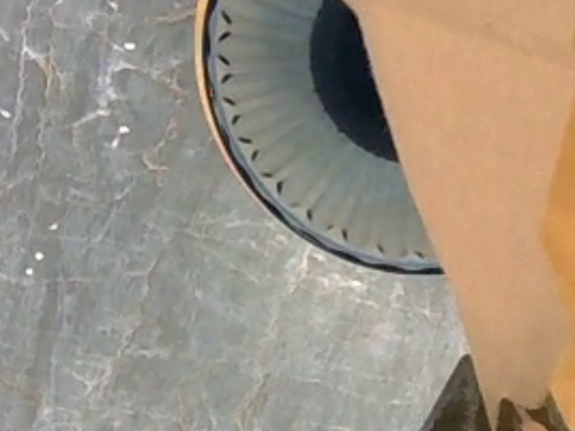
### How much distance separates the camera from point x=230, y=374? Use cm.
39.3

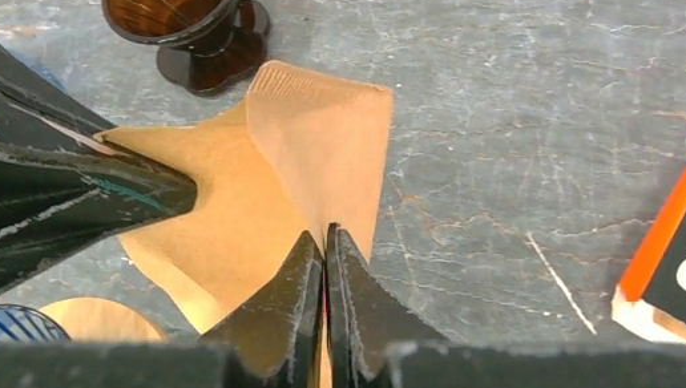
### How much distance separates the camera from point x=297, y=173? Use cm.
14.4

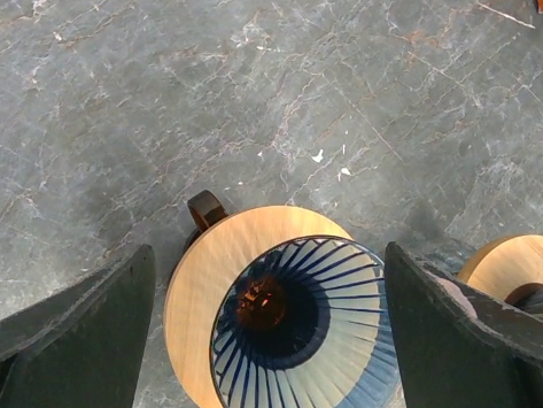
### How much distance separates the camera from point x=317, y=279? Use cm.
27.0

